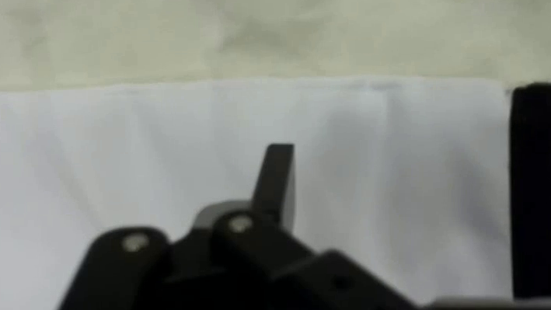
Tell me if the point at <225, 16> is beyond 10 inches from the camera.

no

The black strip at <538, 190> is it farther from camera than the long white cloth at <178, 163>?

no

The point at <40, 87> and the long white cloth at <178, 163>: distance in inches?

~2.5 inches

